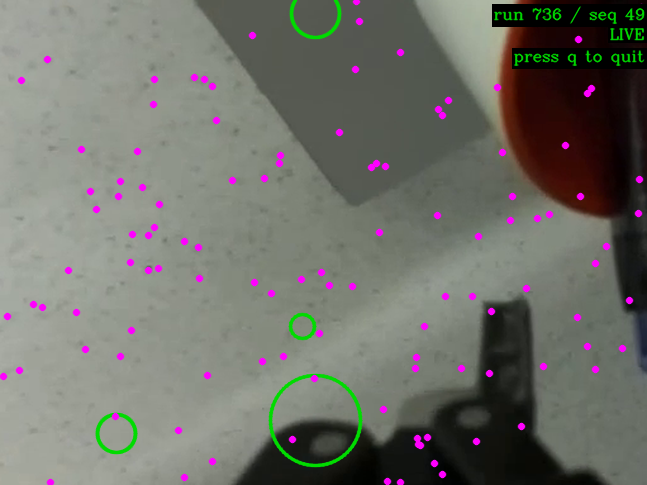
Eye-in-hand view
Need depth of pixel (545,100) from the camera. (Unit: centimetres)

Roughly 15.2 cm.

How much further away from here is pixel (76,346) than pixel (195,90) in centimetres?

Roughly 5.4 cm farther from the camera.

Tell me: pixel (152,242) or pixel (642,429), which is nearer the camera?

Pixel (152,242) sits closer.

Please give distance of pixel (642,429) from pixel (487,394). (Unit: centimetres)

Best guess: 23.8 cm.

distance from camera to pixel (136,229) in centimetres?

Around 28.9 cm.

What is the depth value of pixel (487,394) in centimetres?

It's roughly 12.7 cm from the lens.

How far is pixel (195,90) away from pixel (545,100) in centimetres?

Straight line: 13.0 cm.

